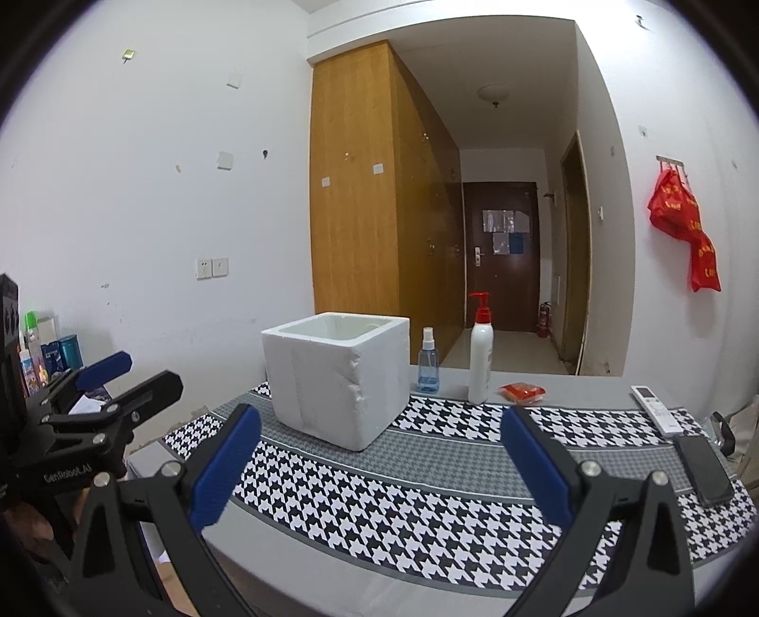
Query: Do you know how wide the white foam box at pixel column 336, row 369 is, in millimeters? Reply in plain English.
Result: The white foam box at pixel column 336, row 369 measures 232 mm across.
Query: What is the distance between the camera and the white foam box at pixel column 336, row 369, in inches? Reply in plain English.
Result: Looking through the camera, the white foam box at pixel column 336, row 369 is about 14.2 in away.
